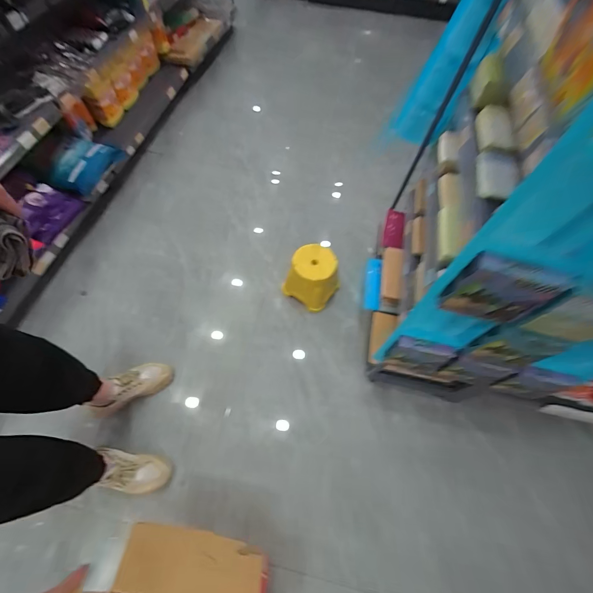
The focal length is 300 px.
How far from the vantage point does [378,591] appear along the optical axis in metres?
0.82

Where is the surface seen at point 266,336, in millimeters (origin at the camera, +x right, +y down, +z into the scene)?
(-114, 153, 1163)

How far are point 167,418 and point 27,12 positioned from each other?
4.198 feet

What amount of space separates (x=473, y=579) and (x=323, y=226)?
146.9 centimetres

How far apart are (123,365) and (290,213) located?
0.95 m

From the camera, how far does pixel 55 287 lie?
1.13 meters

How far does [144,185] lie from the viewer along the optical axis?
5.010 ft

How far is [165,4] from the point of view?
64.90 inches

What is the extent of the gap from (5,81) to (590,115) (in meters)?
1.63

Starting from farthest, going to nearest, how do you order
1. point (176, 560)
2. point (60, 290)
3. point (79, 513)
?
point (60, 290)
point (79, 513)
point (176, 560)

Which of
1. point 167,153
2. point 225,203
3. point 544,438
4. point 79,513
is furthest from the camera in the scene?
point 167,153

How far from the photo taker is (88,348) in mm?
1067

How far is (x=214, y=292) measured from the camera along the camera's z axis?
4.106ft

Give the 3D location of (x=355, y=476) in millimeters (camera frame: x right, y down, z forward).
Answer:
(179, 552, 927)

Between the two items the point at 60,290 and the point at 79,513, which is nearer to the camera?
the point at 79,513

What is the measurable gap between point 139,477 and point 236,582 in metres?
0.49

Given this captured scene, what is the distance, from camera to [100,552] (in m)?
0.82

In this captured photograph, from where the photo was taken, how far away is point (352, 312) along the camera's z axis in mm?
1141

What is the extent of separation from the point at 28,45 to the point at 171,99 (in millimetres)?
736

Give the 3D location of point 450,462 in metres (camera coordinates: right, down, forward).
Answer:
(0.470, 0.506, 0.927)

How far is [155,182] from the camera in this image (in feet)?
5.09

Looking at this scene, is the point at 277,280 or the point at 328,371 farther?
the point at 277,280

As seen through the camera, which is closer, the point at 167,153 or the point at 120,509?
the point at 120,509
